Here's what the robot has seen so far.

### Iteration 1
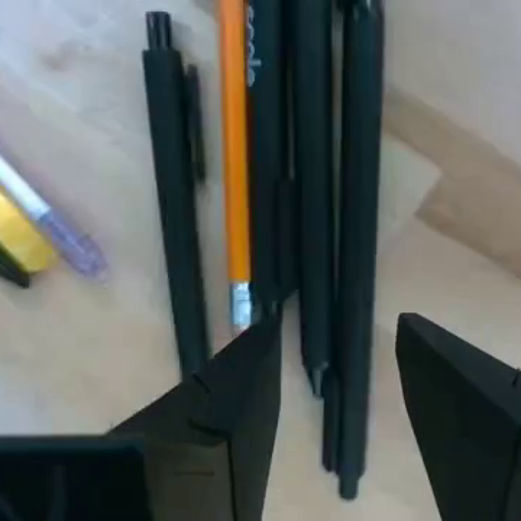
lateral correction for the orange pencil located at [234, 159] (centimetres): 3.0 left

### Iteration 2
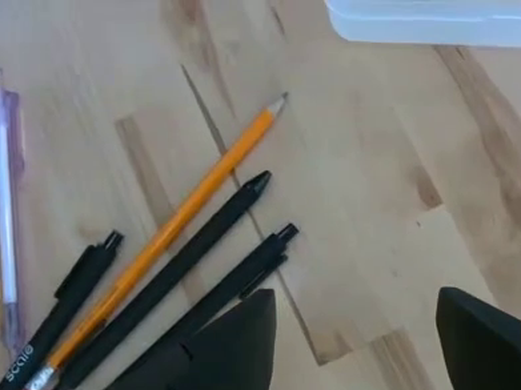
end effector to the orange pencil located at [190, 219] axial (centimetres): 11.2

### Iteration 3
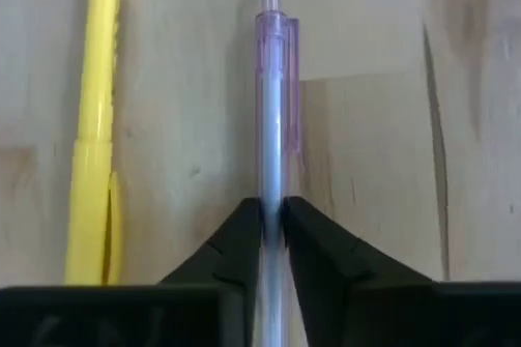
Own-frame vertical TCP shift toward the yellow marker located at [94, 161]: up

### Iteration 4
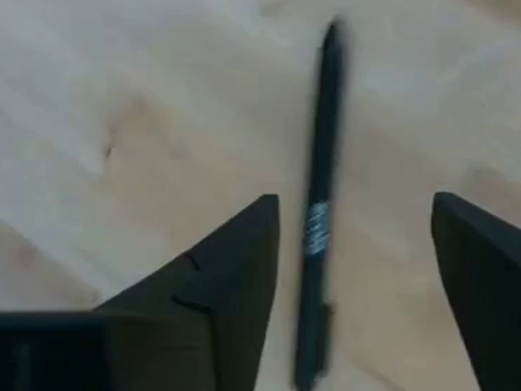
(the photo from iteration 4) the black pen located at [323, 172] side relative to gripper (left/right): left
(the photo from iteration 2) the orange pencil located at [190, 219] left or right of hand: left
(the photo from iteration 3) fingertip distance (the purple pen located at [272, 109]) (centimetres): 3.6
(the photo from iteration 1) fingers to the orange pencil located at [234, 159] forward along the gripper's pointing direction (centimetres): 3.4
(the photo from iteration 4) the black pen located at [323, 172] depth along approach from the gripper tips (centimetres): 6.0
